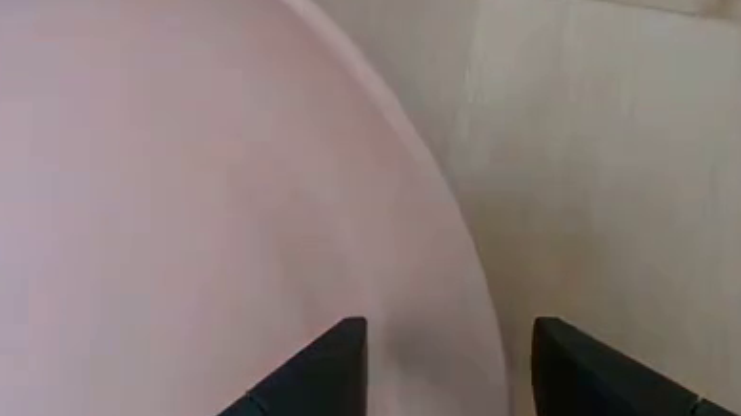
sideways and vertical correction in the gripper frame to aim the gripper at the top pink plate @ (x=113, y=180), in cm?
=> left by 6.7; up by 2.6
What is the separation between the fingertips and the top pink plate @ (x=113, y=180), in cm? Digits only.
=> 7.6
